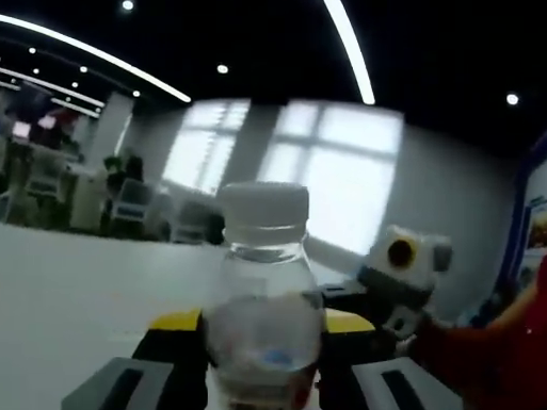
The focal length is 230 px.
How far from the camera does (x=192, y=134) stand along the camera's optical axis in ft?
13.49

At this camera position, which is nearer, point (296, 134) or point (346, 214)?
point (346, 214)

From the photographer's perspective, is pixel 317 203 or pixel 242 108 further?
pixel 242 108

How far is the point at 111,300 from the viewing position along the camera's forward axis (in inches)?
17.59

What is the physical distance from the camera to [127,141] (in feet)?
16.78

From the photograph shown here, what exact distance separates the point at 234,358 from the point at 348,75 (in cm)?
335.2

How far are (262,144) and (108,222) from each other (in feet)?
7.91

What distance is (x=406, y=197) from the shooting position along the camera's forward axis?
2202mm

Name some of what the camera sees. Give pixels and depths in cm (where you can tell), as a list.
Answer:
- white table [48,307]
- white cap [267,207]: 7.0 cm

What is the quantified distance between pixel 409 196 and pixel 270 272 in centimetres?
260.2

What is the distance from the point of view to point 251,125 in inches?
135.07

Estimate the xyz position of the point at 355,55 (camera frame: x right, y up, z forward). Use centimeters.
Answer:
(74.0, 131.8, 159.0)

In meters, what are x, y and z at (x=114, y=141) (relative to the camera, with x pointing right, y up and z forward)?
(-3.716, 1.572, 4.248)

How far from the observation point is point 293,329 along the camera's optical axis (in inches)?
2.81

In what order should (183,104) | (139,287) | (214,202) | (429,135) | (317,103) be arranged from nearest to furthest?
(139,287)
(429,135)
(317,103)
(214,202)
(183,104)

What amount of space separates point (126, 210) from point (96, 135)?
130.33 inches

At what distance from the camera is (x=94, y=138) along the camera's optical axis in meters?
3.86

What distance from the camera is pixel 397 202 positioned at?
225.5 centimetres
